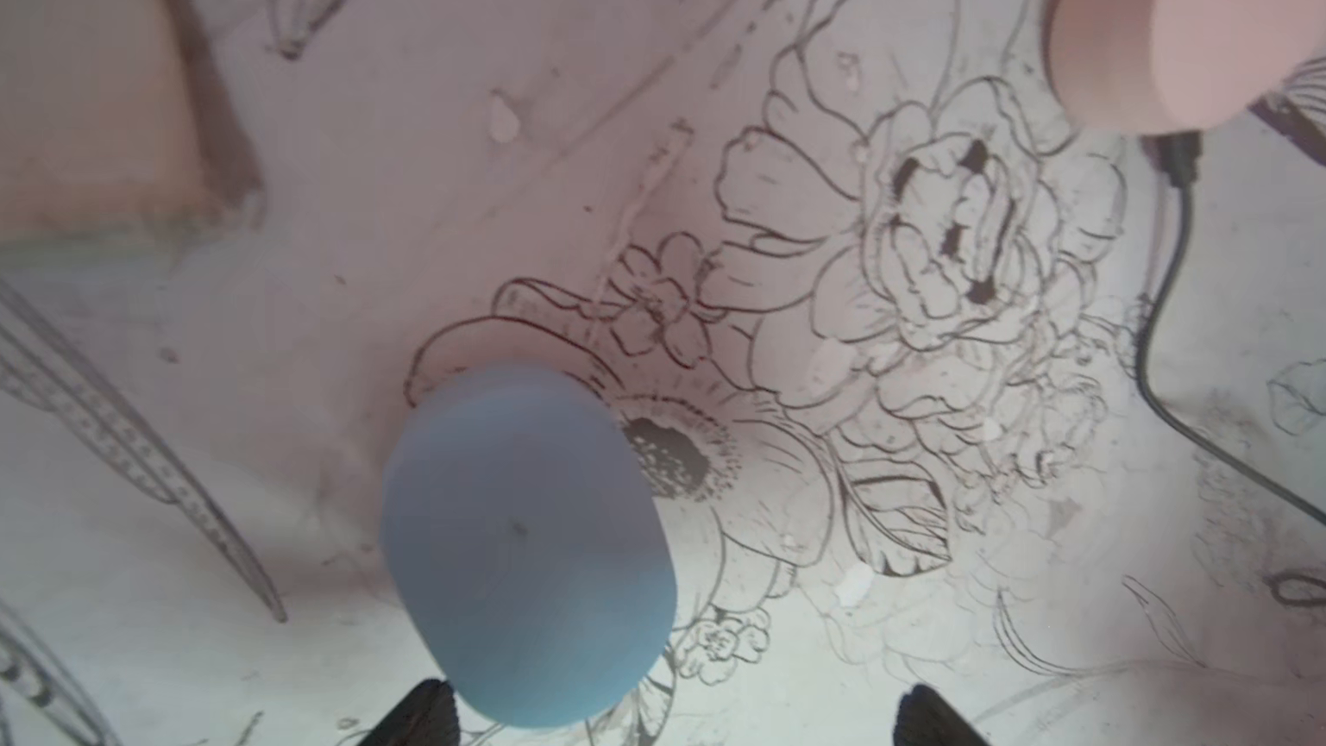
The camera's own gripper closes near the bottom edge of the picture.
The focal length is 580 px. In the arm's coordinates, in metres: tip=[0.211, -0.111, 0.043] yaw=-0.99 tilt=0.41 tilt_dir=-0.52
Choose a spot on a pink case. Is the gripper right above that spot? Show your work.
Pink case: pixel (1204, 8)
Where the gripper would land: (620, 589)
Error right in the picture ≈ 0.107 m
Error up in the picture ≈ 0.108 m
Picture right, in the arm's axes = (cos(yaw), sin(yaw)) = (cos(-0.99), sin(-0.99)) = (0.549, -0.836)
Picture up, in the arm's axes = (-sin(yaw), cos(yaw)) = (0.836, 0.549)
Move = error right · picture right + error up · picture up = 0.107 · (0.549, -0.836) + 0.108 · (0.836, 0.549) = (0.149, -0.030) m
Goal = tip + move = (0.211, -0.111) + (0.149, -0.030) = (0.360, -0.141) m
Distance to move = √(0.149² + (-0.030)²) = 0.152 m
Lined up (within 0.02 m)? 0.152 ≥ 0.02, so no
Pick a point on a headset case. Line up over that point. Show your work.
Headset case: pixel (523, 542)
Where the gripper would land: (620, 589)
Error right in the picture ≈ -0.022 m
Error up in the picture ≈ 0.030 m
Picture right, in the arm's axes = (cos(yaw), sin(yaw)) = (cos(-0.99), sin(-0.99)) = (0.549, -0.836)
Picture up, in the arm's axes = (-sin(yaw), cos(yaw)) = (0.836, 0.549)
Move = error right · picture right + error up · picture up = -0.022 · (0.549, -0.836) + 0.030 · (0.836, 0.549) = (0.013, 0.035) m
Goal = tip + move = (0.211, -0.111) + (0.013, 0.035) = (0.224, -0.076) m
Distance to move = √(0.013² + 0.035²) = 0.037 m
Lined up before the move (within 0.02 m)? 0.037 ≥ 0.02, so no
